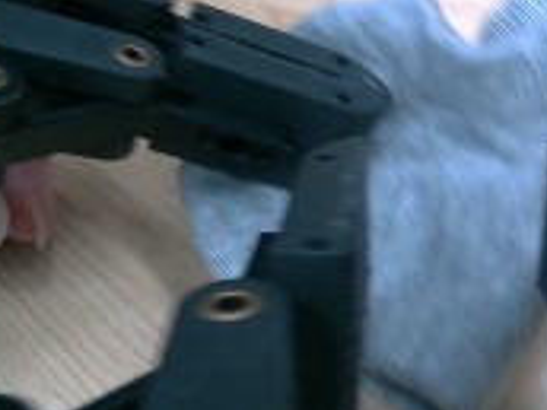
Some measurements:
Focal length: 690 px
Could you figure out which of the point at (182,224) and the point at (310,163) is farther away? The point at (182,224)
Camera-wise, the point at (481,176) or the point at (77,274), which is closer? The point at (481,176)
how about the point at (507,274), is it farther than 7.2 centimetres from the camera
Reply YES or NO. YES
